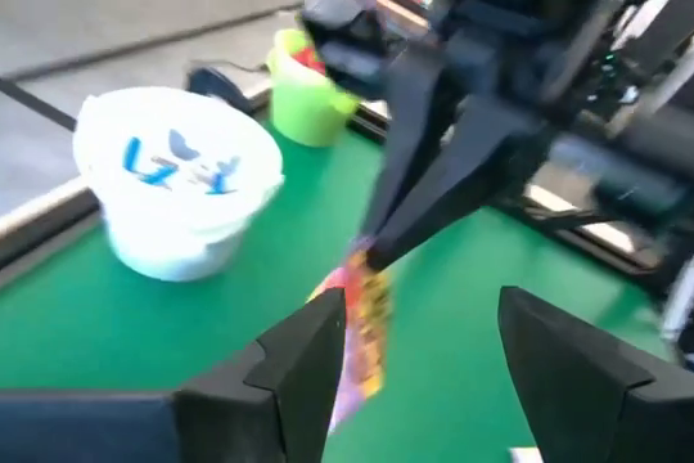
**Could you estimate how far the white bucket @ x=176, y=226 is from the camera?**
314 mm.

**how much do we shift the wrist sideways to center the fingers on the white bucket**
Left 172 mm.

